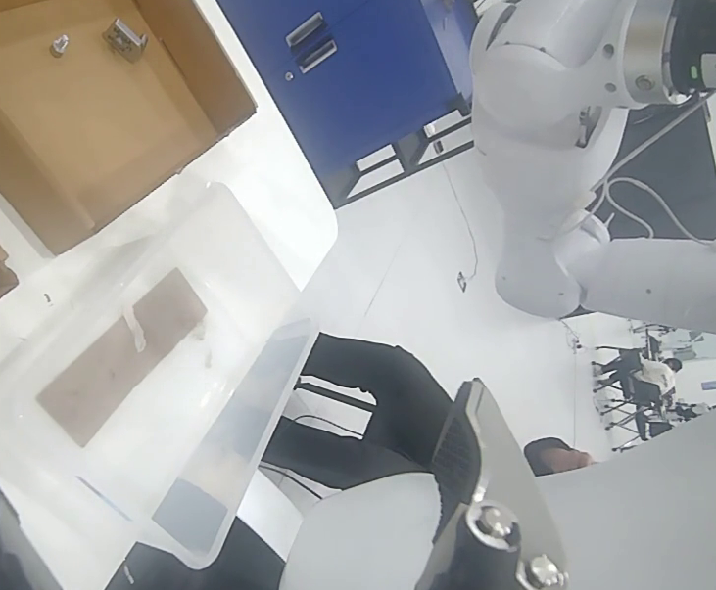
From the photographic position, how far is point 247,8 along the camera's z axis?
1.304 m

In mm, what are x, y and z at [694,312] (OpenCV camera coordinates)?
(331, 21, 548)

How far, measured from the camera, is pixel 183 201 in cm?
53.7

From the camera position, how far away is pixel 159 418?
0.423 meters

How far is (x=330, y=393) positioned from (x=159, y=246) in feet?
3.871

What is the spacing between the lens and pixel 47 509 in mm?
307

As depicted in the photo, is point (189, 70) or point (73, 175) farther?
point (189, 70)

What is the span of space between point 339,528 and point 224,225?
343 millimetres

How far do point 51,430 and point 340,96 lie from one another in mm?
1217

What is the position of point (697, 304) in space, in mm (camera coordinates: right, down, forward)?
(331, 13, 543)

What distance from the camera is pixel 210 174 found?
59.0 centimetres

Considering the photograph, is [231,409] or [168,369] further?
[231,409]

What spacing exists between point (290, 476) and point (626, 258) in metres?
1.113

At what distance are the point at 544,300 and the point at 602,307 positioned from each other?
0.060m

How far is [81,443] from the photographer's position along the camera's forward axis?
346mm

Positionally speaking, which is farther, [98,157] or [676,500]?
[98,157]

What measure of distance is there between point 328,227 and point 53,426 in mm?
558

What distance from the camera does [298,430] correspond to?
1240 mm

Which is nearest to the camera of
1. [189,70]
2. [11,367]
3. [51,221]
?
[11,367]

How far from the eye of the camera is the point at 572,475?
1.449 ft

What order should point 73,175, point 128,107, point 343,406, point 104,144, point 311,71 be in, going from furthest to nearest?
point 343,406 > point 311,71 > point 128,107 > point 104,144 > point 73,175

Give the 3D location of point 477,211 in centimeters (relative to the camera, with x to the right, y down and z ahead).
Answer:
(93.7, -65.7, 429.7)

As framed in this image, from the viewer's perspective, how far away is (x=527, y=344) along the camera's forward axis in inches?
181.53
